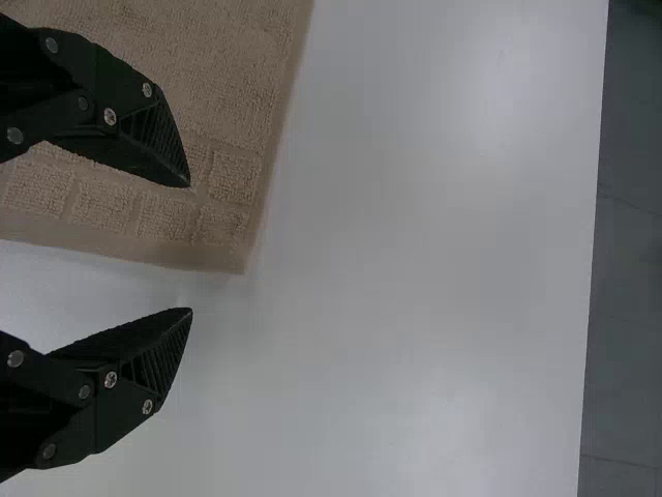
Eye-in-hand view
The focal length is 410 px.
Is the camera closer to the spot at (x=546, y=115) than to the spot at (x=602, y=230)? Yes.
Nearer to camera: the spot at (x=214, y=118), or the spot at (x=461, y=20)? The spot at (x=214, y=118).
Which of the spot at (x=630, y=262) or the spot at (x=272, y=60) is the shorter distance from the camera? The spot at (x=272, y=60).
